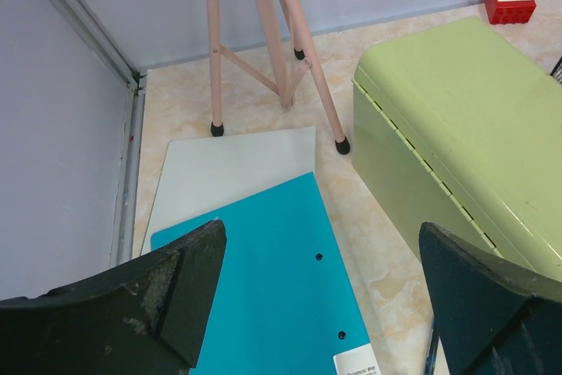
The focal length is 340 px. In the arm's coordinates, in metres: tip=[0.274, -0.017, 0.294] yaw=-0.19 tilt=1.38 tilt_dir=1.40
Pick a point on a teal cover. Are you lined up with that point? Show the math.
Teal cover: pixel (285, 304)
Spot straight below the gripper: (342, 315)
Gap right in the picture ~ -0.063 m
Gap up in the picture ~ 0.014 m
Picture right, in the arm's axes = (cos(yaw), sin(yaw)) = (cos(-0.19), sin(-0.19)) = (0.982, -0.189)
Picture up, in the arm's axes = (-sin(yaw), cos(yaw)) = (0.189, 0.982)
Move = gap right * picture right + gap up * picture up = -0.063 * (0.982, -0.189) + 0.014 * (0.189, 0.982) = (-0.059, 0.026) m
Goal = tip + move = (0.274, -0.017) + (-0.059, 0.026) = (0.215, 0.009) m
Distance to move = sqrt((-0.059)**2 + 0.026**2) = 0.064 m
Lined up (within 0.02 m)? 0.064 >= 0.02, so no
